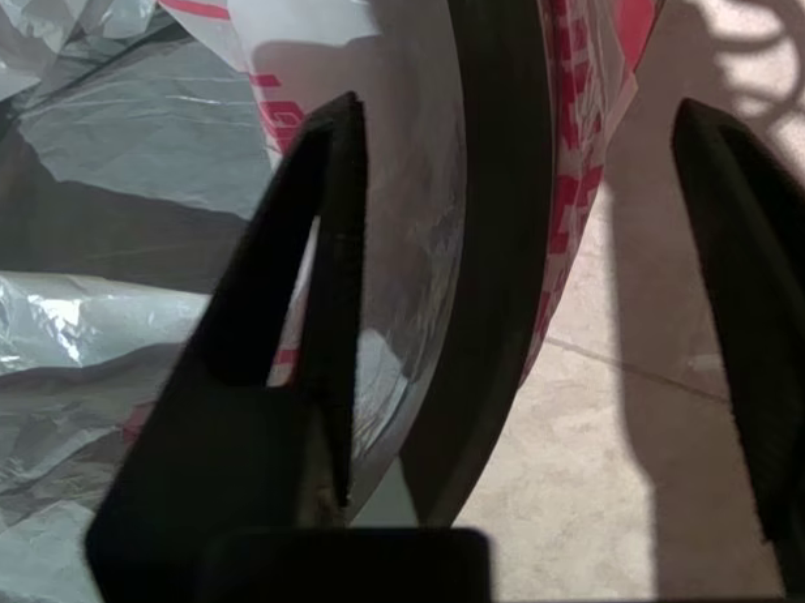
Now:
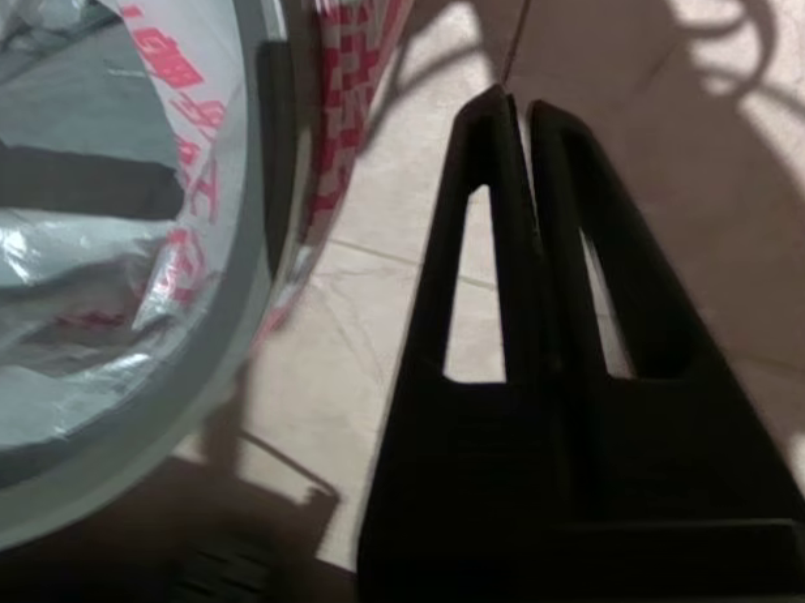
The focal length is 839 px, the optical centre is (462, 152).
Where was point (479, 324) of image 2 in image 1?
[548, 384]
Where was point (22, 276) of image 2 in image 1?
[76, 357]
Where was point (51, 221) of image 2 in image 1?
[114, 293]
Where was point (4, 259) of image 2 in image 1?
[56, 336]
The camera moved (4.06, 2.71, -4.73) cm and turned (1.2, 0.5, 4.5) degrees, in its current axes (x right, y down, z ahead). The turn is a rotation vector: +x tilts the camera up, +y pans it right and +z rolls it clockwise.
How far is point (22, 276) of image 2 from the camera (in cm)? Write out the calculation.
In image 1: (76, 357)
Lens distortion: small
Corrected for the turn = (76, 357) rotated by (-1.2, -0.5, -4.5) degrees = (83, 407)
Shift in y = 407 - 276 = 131 px
Pixels from centre = 407 - 152 = 255 px
Depth = (focal length · move down - pixels from centre · move ahead) / shift = (839 · 2.71 - 255 · (-4.73)) / 131 = (2273.69 - (-1206.15)) / 131 = 3479.84 / 131 = 26.6 cm
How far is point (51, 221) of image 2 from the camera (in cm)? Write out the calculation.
In image 1: (114, 293)
Lens distortion: small
Corrected for the turn = (114, 293) rotated by (-1.2, -0.5, -4.5) degrees = (117, 339)
Shift in y = 339 - 221 = 118 px
Pixels from centre = 339 - 152 = 187 px
Depth = (focal length · move down - pixels from centre · move ahead) / shift = (839 · 2.71 - 187 · (-4.73)) / 118 = (2273.69 - (-884.51)) / 118 = 3158.2 / 118 = 26.8 cm
